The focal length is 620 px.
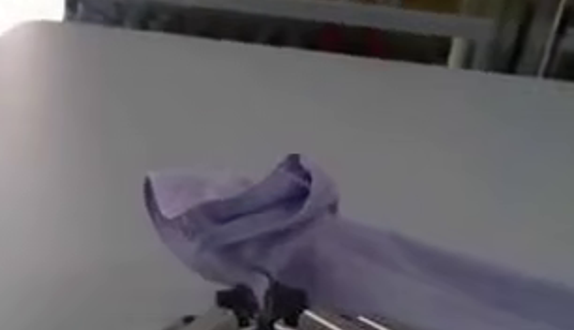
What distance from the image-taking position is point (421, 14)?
1122 millimetres

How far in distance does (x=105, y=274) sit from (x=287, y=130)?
0.210 meters

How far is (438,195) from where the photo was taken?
42.0 cm

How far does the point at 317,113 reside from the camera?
1.679 feet

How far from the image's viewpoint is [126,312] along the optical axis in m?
0.288

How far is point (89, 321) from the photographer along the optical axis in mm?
279

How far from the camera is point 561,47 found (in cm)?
115.9

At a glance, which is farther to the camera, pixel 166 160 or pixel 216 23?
pixel 216 23

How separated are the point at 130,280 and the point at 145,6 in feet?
3.697

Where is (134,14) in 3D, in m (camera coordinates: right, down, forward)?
(-0.337, -0.330, 1.319)

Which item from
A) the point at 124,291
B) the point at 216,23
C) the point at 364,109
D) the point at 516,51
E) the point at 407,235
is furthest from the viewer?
the point at 216,23

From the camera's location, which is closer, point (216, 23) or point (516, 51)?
point (516, 51)

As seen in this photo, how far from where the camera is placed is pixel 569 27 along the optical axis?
1129mm

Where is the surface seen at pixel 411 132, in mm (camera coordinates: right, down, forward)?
(96, -26, 500)

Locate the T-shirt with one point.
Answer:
(466, 282)

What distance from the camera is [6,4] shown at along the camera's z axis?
65.27 inches

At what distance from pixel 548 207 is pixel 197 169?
0.231m

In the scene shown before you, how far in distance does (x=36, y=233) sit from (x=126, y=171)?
0.083 m
